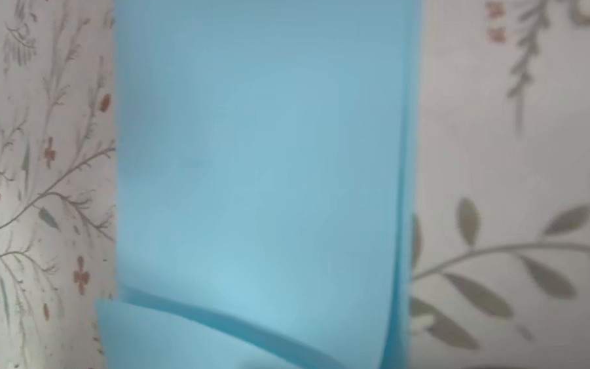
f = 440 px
* **straight-line distance the surface at (290, 242) to the surface at (6, 47):** 10 in.
* **Euclidean the surface at (393, 49)–the surface at (214, 153):** 2 in.
* **the surface at (403, 108) depth (from camera):** 3 in.
* **straight-line distance the surface at (477, 13) to the surface at (429, 348):** 2 in.
* **viewer distance to the surface at (214, 153):** 4 in.
* **farther from camera (the surface at (429, 348) vs the surface at (6, 47)):** The surface at (6, 47).
* **range to the surface at (393, 49):** 3 in.
* **distance camera to the surface at (477, 13):** 3 in.
